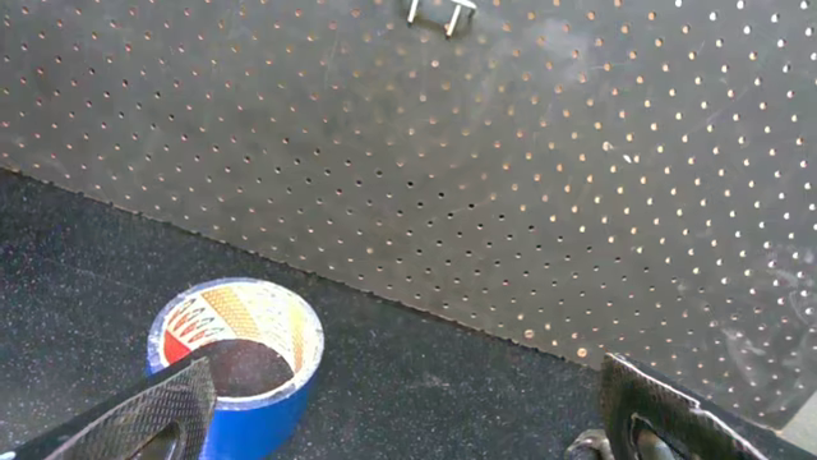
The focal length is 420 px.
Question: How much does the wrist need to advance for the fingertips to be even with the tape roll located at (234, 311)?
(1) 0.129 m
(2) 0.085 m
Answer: (1)

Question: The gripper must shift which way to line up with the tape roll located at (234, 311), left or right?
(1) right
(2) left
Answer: (2)

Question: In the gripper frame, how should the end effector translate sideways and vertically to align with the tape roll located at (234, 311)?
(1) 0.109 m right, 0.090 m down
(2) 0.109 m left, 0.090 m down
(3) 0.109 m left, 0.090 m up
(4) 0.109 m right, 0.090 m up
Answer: (2)

